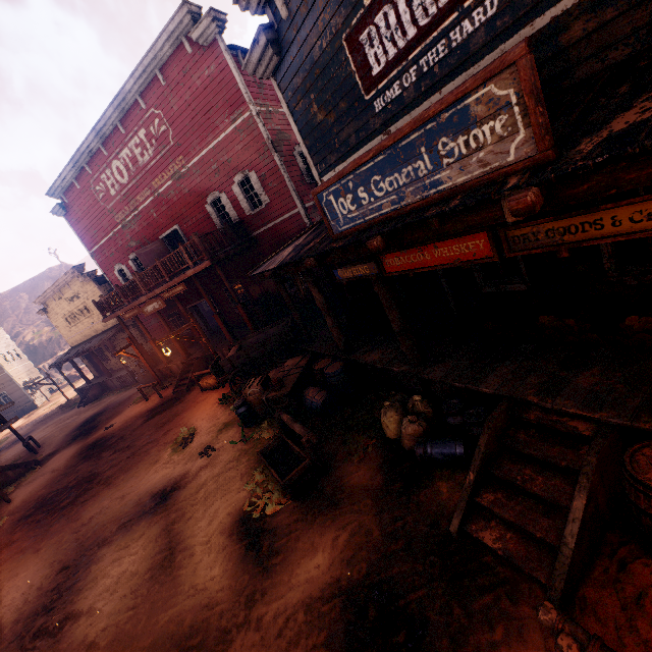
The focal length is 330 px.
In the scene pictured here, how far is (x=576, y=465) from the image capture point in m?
3.60

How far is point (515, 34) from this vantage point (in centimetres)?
396

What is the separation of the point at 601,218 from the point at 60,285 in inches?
1225

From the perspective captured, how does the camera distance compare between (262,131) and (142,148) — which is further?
(142,148)

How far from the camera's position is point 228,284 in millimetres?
13867

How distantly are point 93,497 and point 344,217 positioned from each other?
11.4m

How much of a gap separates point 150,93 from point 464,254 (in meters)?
16.6

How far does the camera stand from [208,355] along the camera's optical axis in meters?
16.9

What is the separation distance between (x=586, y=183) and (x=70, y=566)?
37.3 feet

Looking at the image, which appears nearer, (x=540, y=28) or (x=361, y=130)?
(x=540, y=28)

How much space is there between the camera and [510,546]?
3650 millimetres

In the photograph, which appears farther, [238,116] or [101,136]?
[101,136]

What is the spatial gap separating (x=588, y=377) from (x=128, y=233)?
2180cm

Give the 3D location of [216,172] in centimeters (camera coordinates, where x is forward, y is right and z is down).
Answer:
(1464, -492, -689)

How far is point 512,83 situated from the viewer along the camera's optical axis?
2611mm

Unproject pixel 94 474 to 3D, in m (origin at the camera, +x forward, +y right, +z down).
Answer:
(11.73, -8.34, 5.33)

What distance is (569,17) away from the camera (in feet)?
11.6

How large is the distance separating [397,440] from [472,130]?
5100 millimetres

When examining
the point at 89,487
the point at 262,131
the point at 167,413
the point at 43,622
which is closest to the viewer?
the point at 43,622

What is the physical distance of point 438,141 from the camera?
3.34 m

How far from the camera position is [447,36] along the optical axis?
179 inches

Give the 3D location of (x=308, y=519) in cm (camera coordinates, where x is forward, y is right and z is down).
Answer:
(555, -30, 329)

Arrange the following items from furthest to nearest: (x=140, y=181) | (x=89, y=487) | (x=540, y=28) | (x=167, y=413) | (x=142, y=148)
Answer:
1. (x=140, y=181)
2. (x=142, y=148)
3. (x=167, y=413)
4. (x=89, y=487)
5. (x=540, y=28)
